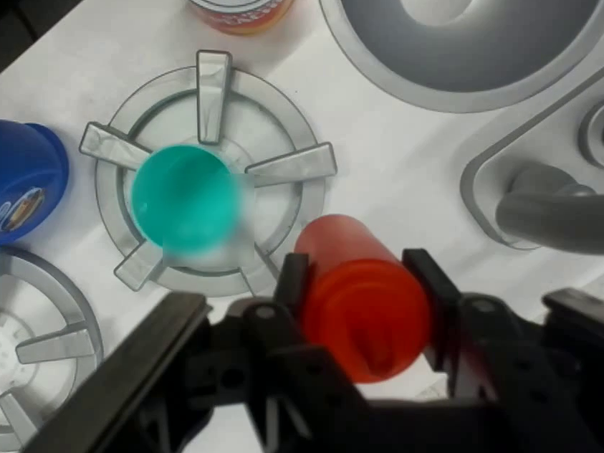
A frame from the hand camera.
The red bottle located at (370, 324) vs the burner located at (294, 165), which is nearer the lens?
That's the red bottle.

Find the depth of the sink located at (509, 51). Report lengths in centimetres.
I'd estimate 31.0 centimetres.

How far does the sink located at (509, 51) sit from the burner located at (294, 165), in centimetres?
That's roughly 14.3 centimetres.

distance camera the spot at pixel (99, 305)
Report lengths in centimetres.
It's about 31.1 centimetres away.

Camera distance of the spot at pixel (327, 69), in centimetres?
Approximately 29.1 centimetres.

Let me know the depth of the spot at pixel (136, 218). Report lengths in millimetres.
About 223 millimetres from the camera.

